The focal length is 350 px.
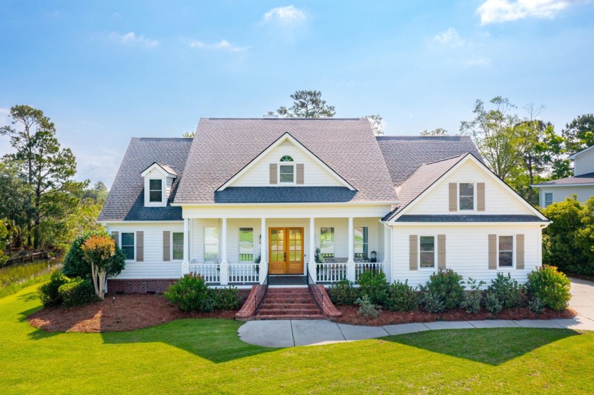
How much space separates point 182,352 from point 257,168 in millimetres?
9454

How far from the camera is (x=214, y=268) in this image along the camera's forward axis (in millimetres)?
16906

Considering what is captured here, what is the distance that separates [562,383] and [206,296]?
11940 millimetres

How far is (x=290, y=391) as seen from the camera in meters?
8.12

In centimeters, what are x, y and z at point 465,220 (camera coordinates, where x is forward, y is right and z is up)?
(1536, 748, -104)

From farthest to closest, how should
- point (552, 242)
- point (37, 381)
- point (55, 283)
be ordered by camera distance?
point (552, 242) > point (55, 283) > point (37, 381)

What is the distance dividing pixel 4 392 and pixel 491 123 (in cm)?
4088

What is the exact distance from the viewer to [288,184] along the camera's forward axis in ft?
57.2

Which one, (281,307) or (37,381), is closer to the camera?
(37,381)

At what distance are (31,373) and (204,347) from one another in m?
4.52

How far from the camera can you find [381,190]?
17.2 metres

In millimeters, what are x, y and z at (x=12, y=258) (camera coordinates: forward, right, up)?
(29984, -24656, -5329)

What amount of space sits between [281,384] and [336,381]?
1.38 metres

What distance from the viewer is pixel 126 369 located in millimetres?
9328

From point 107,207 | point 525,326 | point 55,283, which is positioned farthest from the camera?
point 107,207

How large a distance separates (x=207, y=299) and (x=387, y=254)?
27.4 feet

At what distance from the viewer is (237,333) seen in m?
11.9

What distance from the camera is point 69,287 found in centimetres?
1484

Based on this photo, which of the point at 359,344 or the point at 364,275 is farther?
the point at 364,275

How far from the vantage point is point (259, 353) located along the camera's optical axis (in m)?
10.2

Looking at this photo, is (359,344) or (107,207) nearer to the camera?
(359,344)

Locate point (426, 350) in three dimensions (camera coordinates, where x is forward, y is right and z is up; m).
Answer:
(10.49, 3.91, -4.65)

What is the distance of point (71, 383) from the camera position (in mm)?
8672
